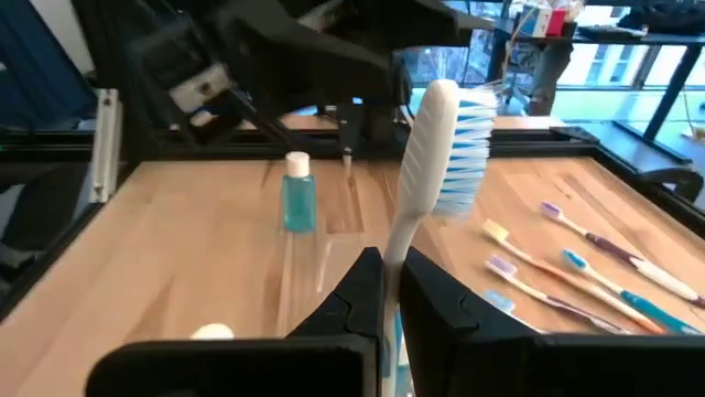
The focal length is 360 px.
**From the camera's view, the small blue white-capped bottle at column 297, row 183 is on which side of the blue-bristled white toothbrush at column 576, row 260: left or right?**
Left

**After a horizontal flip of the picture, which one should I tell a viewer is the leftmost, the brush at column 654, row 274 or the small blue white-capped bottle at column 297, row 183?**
The brush

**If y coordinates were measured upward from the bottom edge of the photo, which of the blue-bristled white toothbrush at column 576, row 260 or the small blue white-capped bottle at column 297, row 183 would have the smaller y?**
The blue-bristled white toothbrush

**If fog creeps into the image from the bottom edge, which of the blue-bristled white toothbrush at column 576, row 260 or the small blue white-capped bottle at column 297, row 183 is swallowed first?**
The blue-bristled white toothbrush

